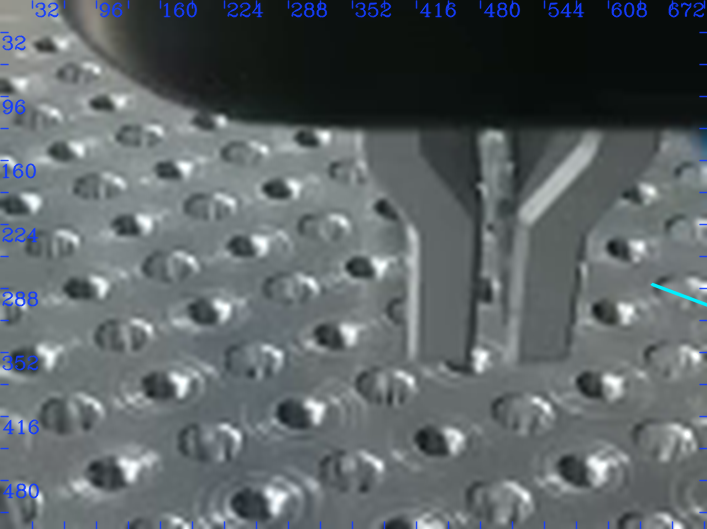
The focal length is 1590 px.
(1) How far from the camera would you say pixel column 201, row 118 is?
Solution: Estimated at 29.6 cm.
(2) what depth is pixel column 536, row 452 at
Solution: About 22.0 cm.
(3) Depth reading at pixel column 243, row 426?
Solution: 22.1 cm or so.
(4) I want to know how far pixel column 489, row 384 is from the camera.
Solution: Around 23.2 cm.
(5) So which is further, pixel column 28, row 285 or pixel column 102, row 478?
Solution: Pixel column 28, row 285 is the farther one.
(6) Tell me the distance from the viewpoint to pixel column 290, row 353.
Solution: Somewhere near 23.6 cm.
